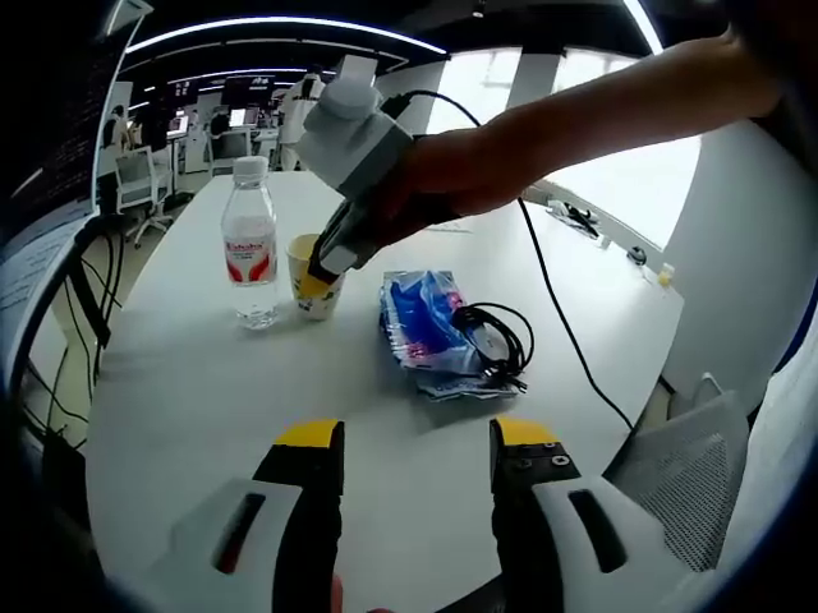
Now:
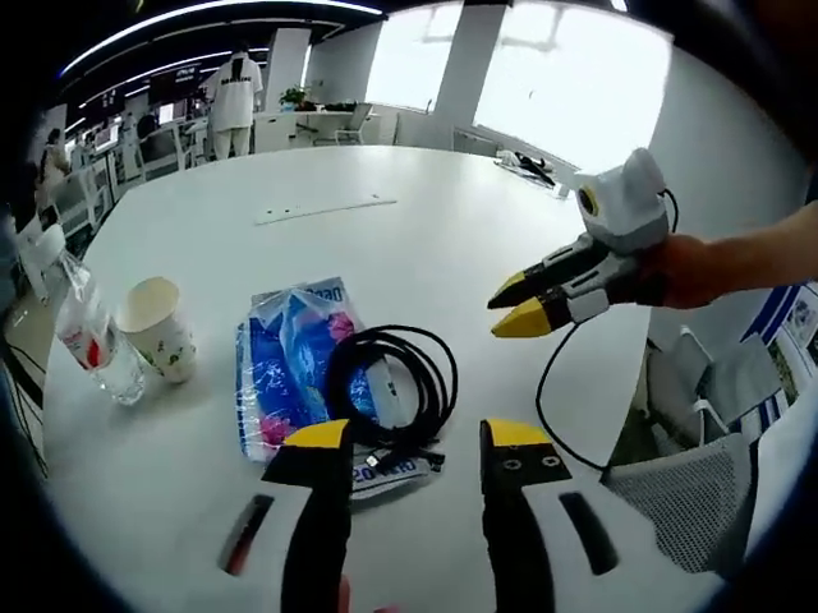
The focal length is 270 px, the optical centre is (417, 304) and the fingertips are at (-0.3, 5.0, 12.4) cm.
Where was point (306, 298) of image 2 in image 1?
[436, 276]
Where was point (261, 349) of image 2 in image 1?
[400, 303]
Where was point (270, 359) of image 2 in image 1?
[408, 310]
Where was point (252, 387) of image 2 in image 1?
[397, 324]
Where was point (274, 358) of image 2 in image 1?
[411, 310]
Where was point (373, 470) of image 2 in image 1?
[481, 385]
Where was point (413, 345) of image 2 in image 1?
[502, 320]
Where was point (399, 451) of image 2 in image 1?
[497, 377]
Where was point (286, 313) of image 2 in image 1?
[425, 281]
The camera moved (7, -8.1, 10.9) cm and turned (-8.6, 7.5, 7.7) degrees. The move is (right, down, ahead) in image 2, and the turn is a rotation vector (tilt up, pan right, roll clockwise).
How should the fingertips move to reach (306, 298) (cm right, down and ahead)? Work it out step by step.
In image 1: (436, 276)
Lens distortion: too large to triangulate
Estimated depth ≈ 22.5 cm
Right of the camera ≈ -9.8 cm
Down from the camera ≈ -0.6 cm
Offset = (right, down, depth) - fingertips = (-9.8, -0.6, 22.5) - (-0.3, 5.0, 12.4) = (-9.5, -5.6, 10.1) cm
Between the fingers? no
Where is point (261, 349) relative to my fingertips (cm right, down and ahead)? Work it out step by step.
In image 1: (400, 303)
Lens distortion: too large to triangulate
Estimated depth ≈ 19.8 cm
Right of the camera ≈ -13.1 cm
Down from the camera ≈ 3.8 cm
Offset = (right, down, depth) - fingertips = (-13.1, 3.8, 19.8) - (-0.3, 5.0, 12.4) = (-12.8, -1.2, 7.4) cm
Between the fingers? no
